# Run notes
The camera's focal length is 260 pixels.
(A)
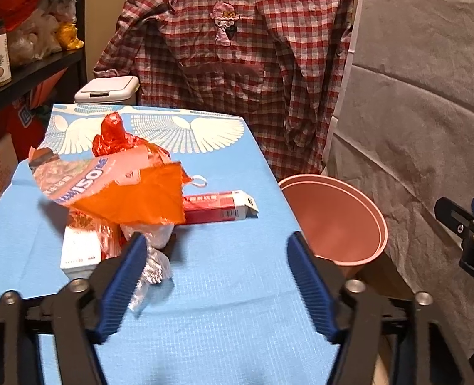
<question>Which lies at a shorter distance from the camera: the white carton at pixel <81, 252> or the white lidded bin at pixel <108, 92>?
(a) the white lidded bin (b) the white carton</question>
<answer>(b) the white carton</answer>
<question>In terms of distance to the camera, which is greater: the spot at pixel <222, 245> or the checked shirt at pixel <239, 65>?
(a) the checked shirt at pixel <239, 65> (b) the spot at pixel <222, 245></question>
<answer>(a) the checked shirt at pixel <239, 65></answer>
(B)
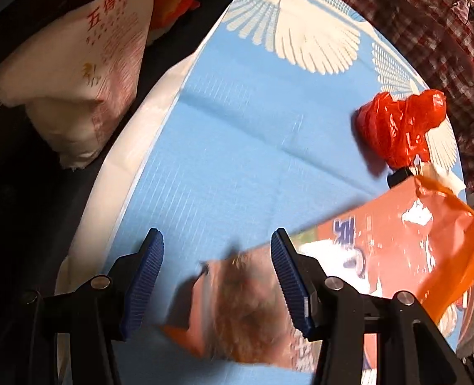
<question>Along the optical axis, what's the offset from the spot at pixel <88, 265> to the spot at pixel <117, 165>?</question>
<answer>0.9 inches</answer>
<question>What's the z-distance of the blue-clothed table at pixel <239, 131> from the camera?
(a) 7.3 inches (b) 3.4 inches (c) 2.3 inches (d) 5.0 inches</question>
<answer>(a) 7.3 inches</answer>
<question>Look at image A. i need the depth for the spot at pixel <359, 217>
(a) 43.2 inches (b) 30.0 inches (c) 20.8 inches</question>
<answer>(c) 20.8 inches</answer>
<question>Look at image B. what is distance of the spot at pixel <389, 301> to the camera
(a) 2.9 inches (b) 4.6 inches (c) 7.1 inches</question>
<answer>(a) 2.9 inches</answer>
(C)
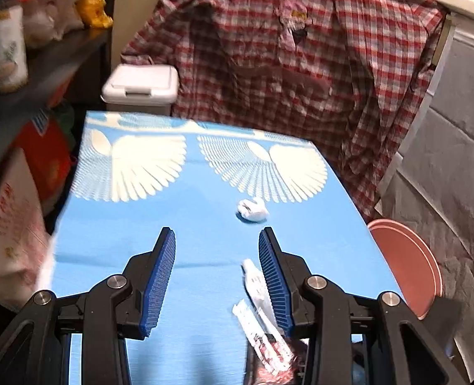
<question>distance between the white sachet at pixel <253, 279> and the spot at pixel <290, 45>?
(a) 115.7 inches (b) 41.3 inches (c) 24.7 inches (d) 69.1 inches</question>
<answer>(c) 24.7 inches</answer>
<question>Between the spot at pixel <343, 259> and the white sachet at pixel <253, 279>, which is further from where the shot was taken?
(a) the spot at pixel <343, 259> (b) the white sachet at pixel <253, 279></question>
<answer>(a) the spot at pixel <343, 259></answer>
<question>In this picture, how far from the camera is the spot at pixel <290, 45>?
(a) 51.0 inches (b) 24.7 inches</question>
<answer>(b) 24.7 inches</answer>
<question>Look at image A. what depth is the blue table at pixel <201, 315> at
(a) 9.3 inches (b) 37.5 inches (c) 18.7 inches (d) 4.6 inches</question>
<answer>(a) 9.3 inches</answer>
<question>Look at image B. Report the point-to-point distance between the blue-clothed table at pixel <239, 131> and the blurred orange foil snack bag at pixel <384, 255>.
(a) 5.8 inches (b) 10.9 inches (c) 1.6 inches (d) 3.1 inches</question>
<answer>(a) 5.8 inches</answer>
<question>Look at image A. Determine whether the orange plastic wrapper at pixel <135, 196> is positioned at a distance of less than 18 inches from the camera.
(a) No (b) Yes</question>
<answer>(b) Yes</answer>
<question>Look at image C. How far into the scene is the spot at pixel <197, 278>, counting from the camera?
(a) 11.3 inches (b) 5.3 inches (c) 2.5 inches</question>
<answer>(a) 11.3 inches</answer>
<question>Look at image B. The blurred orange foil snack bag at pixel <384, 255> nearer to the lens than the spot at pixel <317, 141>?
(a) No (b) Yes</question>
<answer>(b) Yes</answer>
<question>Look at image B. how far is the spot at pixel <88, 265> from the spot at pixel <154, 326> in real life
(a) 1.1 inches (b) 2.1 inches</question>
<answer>(b) 2.1 inches</answer>
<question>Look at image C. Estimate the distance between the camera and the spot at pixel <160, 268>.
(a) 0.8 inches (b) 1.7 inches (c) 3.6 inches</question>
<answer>(c) 3.6 inches</answer>
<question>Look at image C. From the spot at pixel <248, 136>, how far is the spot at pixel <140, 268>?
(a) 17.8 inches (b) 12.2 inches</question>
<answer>(a) 17.8 inches</answer>
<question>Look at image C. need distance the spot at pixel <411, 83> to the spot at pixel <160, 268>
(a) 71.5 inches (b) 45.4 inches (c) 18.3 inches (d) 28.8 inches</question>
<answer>(d) 28.8 inches</answer>
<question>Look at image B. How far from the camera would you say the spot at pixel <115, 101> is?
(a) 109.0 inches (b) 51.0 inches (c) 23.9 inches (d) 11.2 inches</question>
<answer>(d) 11.2 inches</answer>
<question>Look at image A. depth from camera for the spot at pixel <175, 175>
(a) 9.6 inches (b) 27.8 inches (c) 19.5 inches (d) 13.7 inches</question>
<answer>(a) 9.6 inches</answer>
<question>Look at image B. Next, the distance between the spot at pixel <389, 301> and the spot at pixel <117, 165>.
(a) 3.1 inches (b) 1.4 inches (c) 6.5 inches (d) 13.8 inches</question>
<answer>(c) 6.5 inches</answer>
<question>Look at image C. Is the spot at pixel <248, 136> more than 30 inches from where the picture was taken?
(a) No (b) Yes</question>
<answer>(a) No</answer>
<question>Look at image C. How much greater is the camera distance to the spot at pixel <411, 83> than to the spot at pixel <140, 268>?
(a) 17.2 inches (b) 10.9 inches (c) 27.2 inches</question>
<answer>(a) 17.2 inches</answer>
